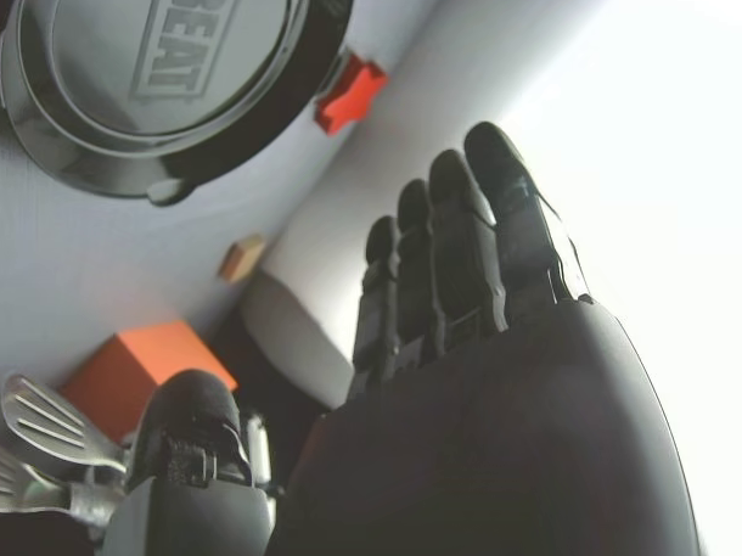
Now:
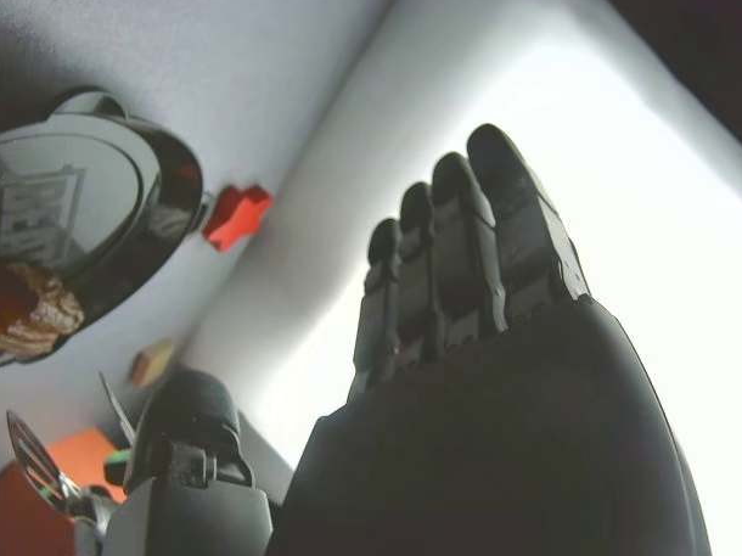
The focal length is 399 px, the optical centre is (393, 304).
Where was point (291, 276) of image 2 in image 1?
[385, 178]
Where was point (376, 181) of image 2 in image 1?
[497, 67]
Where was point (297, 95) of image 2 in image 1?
out of view
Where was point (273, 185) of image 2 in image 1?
[388, 62]
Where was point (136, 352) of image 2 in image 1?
[231, 243]
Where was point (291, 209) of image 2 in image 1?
[396, 100]
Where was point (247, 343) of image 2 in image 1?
[331, 249]
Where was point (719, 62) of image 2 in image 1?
out of view
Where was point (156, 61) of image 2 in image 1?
out of view
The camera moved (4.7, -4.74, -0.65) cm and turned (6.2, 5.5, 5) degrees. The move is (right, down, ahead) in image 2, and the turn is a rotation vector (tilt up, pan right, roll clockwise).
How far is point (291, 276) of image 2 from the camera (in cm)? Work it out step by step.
Match in image 1: (385, 178)
Lens distortion: small
Without the rotation = (385, 178) rotated by (-6.2, -5.5, -5) degrees = (338, 226)
Disparity in y = 226 - 276 = -50 px
Pixels from centre = 226 - 304 = -78 px
Depth = (focal length · move down - pixels from centre · move ahead) / disparity = (399 · (-4.74) - (-78) · (-0.65)) / (-50) = (-1891.26 - 50.7) / (-50) = -1941.96 / (-50) = 38.8 cm
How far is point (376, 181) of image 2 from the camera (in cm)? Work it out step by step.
Match in image 1: (497, 67)
Lens distortion: small
Without the rotation = (497, 67) rotated by (-6.2, -5.5, -5) degrees = (435, 120)
Disparity in y = 120 - 181 = -61 px
Pixels from centre = 120 - 304 = -184 px
Depth = (focal length · move down - pixels from centre · move ahead) / disparity = (399 · (-4.74) - (-184) · (-0.65)) / (-61) = (-1891.26 - 119.6) / (-61) = -2010.86 / (-61) = 33.0 cm
